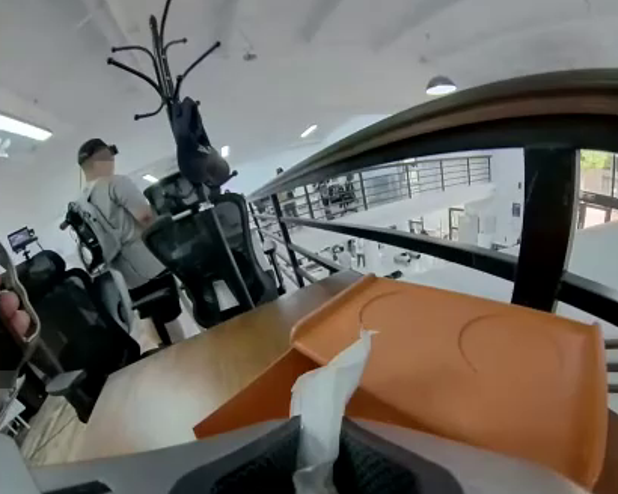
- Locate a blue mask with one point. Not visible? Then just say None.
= None
- Give the pixel coordinates of an open orange box. Not visible? Then just say None.
= (x=481, y=368)
